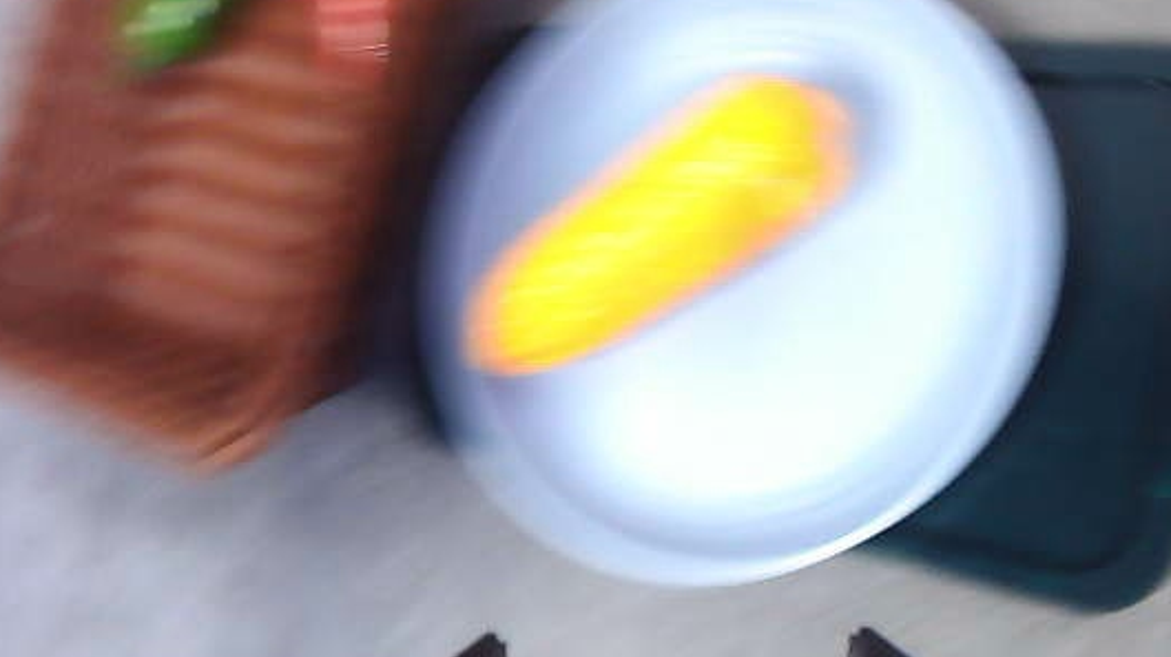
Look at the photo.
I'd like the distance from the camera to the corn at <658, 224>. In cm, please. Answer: approx. 30.2cm
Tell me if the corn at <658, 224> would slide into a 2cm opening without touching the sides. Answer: no
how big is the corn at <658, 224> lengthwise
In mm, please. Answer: approx. 150mm
